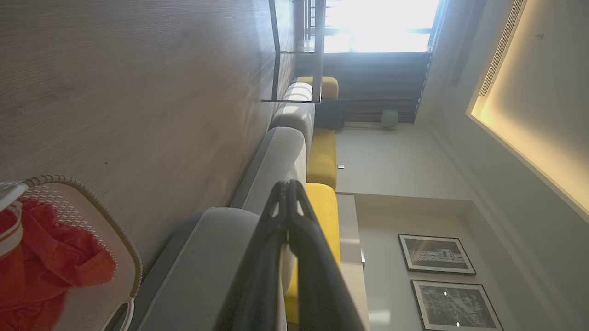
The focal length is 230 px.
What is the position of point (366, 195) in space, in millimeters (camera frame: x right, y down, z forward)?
(918, 469, 2769)

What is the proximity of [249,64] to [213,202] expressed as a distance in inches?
36.71

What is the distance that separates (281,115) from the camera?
6.827 feet

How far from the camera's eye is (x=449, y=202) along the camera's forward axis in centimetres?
260.5

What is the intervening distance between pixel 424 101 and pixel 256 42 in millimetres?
3357

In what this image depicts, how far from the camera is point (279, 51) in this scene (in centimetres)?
176.2

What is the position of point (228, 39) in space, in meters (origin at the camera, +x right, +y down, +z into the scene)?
(-0.330, -0.605, 1.144)

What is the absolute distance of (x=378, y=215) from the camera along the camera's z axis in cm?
305.7

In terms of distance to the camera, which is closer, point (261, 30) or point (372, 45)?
point (261, 30)

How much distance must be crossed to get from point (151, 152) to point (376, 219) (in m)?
2.94

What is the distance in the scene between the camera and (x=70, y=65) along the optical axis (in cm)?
42.7

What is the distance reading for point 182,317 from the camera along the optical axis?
48.6cm

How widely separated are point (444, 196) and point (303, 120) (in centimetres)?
197.7

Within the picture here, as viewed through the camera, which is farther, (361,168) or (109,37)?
(361,168)

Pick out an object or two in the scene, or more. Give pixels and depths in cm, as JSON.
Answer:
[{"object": "laundry basket", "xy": [126, 250], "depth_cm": 40.2}]

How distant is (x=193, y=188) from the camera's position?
2.894 feet

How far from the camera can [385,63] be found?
145.00 inches

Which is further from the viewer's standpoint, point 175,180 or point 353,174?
point 353,174
